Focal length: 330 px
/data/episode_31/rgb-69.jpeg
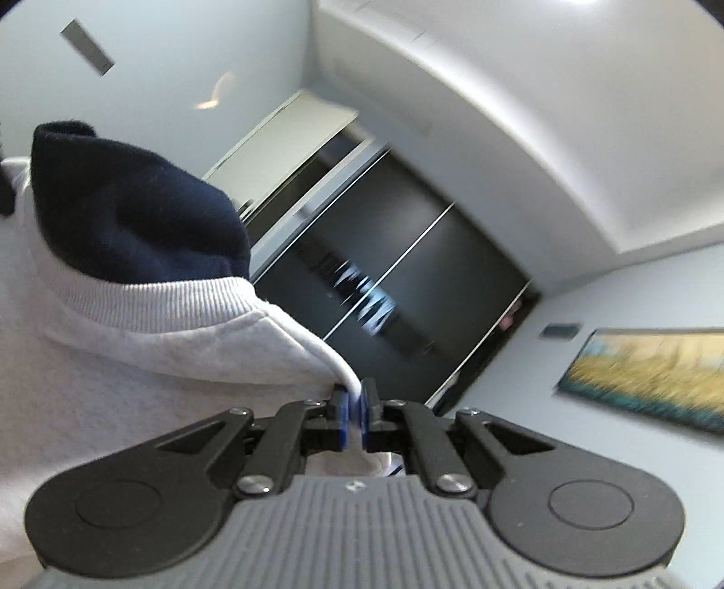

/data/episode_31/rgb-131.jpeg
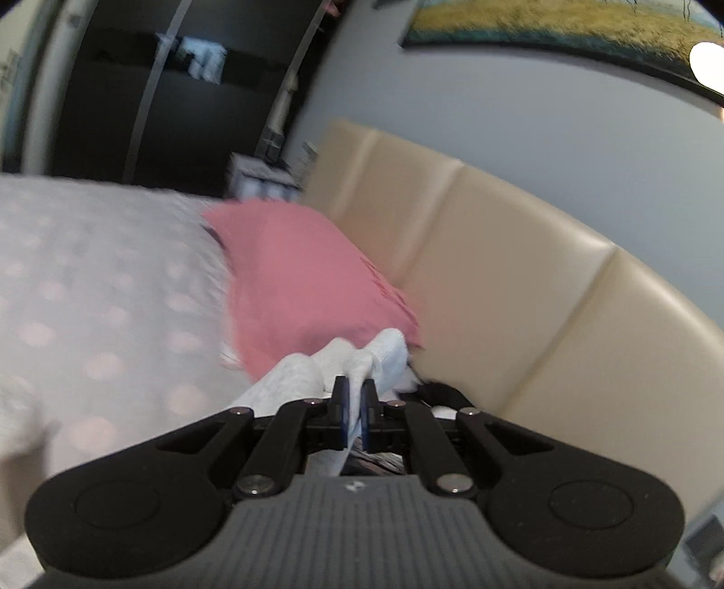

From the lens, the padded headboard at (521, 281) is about 0.65 m away.
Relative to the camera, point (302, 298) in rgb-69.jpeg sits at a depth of 2.63 m.
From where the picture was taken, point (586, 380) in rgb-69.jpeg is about 1.32 m away.
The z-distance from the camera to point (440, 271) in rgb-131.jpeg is 0.85 m.
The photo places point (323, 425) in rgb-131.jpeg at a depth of 0.09 m.
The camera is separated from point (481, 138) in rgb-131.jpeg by 0.86 m.
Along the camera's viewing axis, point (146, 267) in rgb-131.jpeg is 0.81 m out.
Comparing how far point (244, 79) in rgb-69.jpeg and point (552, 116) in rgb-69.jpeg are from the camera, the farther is point (244, 79) in rgb-69.jpeg.
